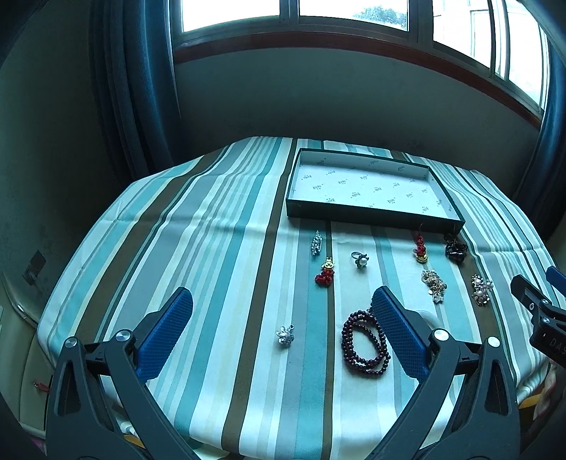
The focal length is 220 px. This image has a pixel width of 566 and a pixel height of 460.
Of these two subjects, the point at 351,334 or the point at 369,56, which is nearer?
the point at 351,334

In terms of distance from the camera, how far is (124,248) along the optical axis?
1.022ft

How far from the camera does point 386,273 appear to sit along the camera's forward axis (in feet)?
0.891

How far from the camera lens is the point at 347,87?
27.02 inches

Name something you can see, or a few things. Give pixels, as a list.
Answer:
- dark-red beaded bracelet (364, 345)

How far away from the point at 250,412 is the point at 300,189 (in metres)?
0.369

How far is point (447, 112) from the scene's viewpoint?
2.084 ft

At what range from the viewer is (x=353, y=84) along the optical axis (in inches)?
26.39

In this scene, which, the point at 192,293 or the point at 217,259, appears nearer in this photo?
the point at 192,293

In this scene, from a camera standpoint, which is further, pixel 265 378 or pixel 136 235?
pixel 136 235

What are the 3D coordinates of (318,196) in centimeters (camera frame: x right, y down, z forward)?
(6.4, -6.2, 39.6)

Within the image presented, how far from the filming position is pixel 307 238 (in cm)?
32.3

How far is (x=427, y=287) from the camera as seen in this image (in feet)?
0.812

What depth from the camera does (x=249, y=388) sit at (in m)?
0.174

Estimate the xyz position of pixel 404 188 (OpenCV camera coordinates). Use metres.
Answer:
(0.265, -0.093, 0.421)

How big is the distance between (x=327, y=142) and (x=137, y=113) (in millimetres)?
691

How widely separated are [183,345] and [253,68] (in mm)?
898

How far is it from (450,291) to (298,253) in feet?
0.774
